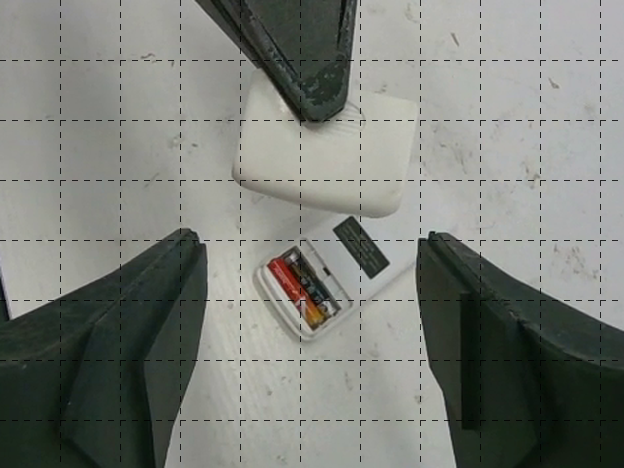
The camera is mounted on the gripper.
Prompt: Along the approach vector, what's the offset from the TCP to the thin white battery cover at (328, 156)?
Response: about 23 mm

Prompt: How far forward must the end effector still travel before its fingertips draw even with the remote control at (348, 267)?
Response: about 90 mm

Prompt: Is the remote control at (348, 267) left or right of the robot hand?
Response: right

